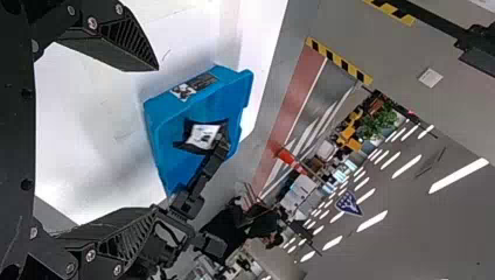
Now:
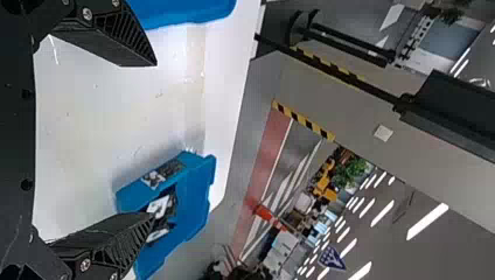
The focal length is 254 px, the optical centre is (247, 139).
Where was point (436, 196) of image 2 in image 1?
[475, 150]
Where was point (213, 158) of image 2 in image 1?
[250, 73]
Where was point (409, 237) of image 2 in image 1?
[432, 191]
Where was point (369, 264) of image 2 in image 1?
[385, 212]
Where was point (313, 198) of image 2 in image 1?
[336, 147]
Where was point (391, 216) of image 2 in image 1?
[415, 170]
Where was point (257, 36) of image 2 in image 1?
out of view
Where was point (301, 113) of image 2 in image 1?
[337, 52]
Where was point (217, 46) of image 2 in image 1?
out of view
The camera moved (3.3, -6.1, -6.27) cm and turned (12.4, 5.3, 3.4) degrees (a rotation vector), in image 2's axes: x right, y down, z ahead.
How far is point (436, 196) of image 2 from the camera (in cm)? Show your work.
In image 1: (475, 150)
Lens distortion: small
Corrected for the turn = (475, 150) rotated by (-12.4, -5.3, -3.4) degrees = (443, 191)
Disparity in x = 443 - 436 = 7 px, too small to triangulate
Depth by eye ~ 225.6 cm
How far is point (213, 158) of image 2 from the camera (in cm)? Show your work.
In image 1: (250, 73)
Lens distortion: small
Corrected for the turn = (250, 73) rotated by (-12.4, -5.3, -3.4) degrees = (224, 130)
Disparity in y = 130 - 158 = -28 px
Pixels from centre = 130 - 139 = -9 px
Depth = (focal length * move down - pixels from centre * move ahead) / disparity = (254 * (-6.1) - (-9) * (-6.27)) / (-28) = (-1549.4 - 56.43) / (-28) = -1605.83 / (-28) = 57.4 cm
